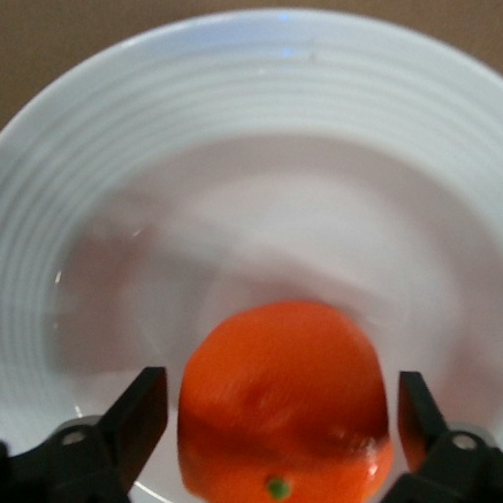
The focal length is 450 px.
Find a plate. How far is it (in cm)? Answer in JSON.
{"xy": [229, 162], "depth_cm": 13.9}
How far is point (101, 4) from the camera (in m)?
0.135
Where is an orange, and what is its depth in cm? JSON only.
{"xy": [282, 421], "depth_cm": 11.6}
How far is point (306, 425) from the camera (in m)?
0.116
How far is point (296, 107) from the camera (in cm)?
12.4
